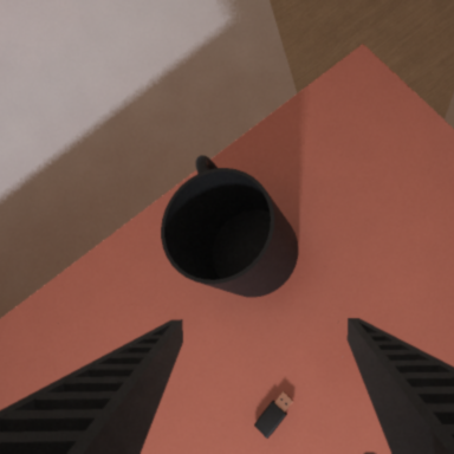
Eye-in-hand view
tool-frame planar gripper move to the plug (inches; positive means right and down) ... [0.3, 5.8]
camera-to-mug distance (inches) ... 15.7
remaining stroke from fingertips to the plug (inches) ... 6.3
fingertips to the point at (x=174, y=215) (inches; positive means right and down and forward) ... [-2.9, -1.1, 6.5]
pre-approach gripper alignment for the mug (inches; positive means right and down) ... [-1.5, 0.0]
